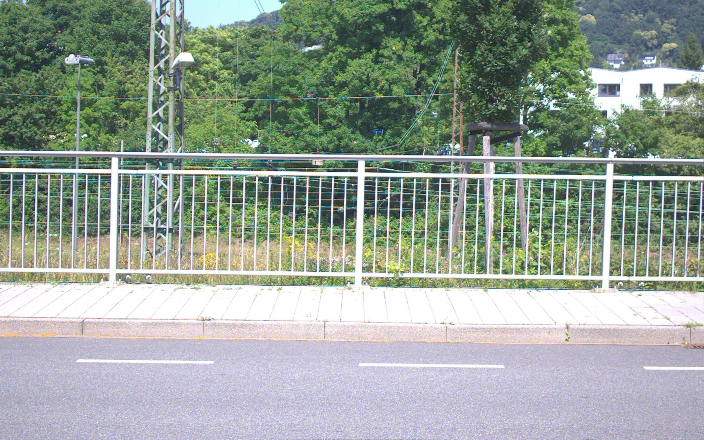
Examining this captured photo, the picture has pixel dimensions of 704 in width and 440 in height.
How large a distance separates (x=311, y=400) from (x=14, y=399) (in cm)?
169

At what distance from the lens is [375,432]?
6.37m

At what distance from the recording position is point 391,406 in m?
7.07

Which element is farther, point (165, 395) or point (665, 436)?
point (165, 395)

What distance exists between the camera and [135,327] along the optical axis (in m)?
10.4

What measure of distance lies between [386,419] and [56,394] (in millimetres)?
2012

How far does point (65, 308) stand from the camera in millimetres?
10537

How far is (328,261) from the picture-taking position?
13.1 m

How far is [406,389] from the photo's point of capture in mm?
7580

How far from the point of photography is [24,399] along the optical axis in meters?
7.14

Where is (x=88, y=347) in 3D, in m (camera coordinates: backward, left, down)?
(-9.15, 1.91, 0.95)

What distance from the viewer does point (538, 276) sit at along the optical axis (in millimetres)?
13475

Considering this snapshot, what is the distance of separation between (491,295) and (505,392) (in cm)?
393

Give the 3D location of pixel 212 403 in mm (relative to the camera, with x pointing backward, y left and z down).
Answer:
(-7067, 771, 1049)

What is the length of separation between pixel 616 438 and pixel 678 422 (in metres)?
0.70

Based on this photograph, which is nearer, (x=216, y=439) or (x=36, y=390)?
(x=216, y=439)

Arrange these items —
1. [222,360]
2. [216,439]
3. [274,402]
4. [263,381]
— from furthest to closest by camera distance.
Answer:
1. [222,360]
2. [263,381]
3. [274,402]
4. [216,439]

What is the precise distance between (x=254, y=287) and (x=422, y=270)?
1767 mm

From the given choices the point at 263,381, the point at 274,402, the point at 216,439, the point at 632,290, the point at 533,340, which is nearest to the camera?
the point at 216,439

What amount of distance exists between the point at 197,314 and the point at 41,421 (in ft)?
12.7

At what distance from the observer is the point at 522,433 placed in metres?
6.36

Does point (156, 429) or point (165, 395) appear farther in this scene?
point (165, 395)

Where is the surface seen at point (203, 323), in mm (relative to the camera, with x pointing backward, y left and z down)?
(-10342, 1204, 884)
